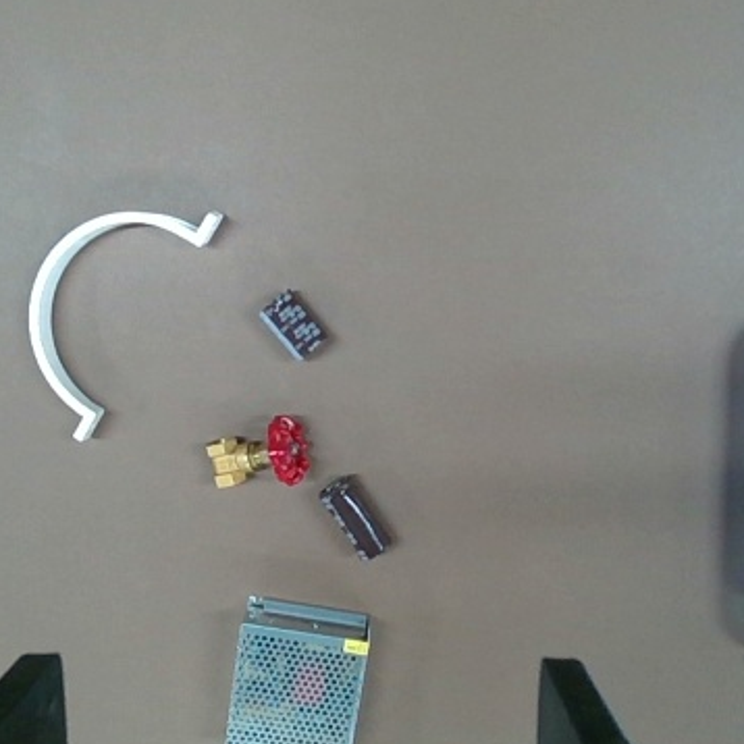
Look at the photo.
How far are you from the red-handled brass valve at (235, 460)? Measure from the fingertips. approx. 17.6 inches
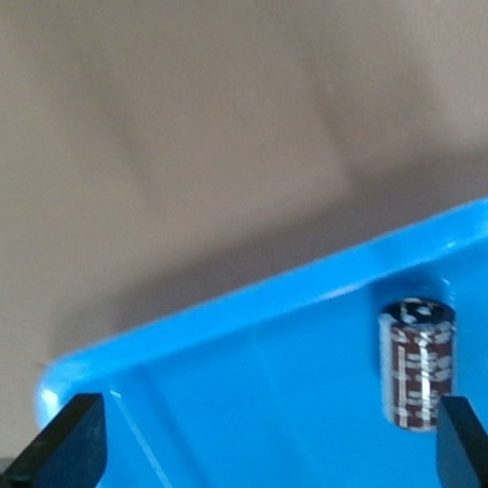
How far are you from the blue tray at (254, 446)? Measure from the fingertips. approx. 5.0 inches
